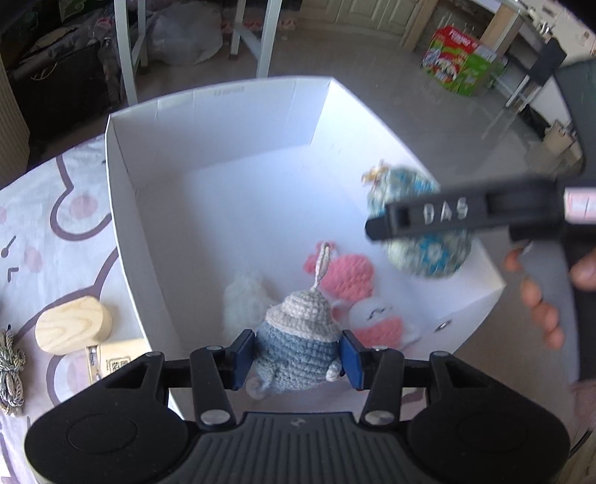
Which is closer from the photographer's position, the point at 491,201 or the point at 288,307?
the point at 491,201

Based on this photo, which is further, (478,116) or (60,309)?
(478,116)

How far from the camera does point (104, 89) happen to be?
48.7 centimetres

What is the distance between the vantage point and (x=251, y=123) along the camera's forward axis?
29.5 cm

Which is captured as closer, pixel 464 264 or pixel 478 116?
pixel 464 264

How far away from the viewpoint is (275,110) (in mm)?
294

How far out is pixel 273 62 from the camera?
80.3 centimetres

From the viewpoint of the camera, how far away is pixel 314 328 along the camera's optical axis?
134 millimetres

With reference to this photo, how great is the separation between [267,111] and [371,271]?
0.219 meters

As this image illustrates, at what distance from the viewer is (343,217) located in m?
0.332

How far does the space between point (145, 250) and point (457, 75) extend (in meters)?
1.585

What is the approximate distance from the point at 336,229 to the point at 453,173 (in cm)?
64.9

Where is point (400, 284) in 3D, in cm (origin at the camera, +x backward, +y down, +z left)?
(-30.7, 1.5, -12.0)

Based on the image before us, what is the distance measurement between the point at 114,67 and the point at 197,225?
0.652m

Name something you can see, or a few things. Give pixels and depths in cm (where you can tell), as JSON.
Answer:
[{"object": "pink crochet toy", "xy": [348, 276], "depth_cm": 25.3}, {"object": "blue-and-grey crochet doll", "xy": [298, 343], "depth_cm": 13.0}, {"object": "wooden block", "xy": [75, 324], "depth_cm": 19.5}, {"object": "white-and-pink doll", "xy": [376, 320], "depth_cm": 22.9}, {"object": "white cardboard box", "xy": [157, 123], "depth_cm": 22.6}, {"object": "patterned cloth", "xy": [56, 238]}]

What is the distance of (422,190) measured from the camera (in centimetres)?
18.6

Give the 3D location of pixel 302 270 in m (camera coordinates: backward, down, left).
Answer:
(-0.289, -0.001, -0.006)

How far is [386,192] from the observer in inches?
7.28
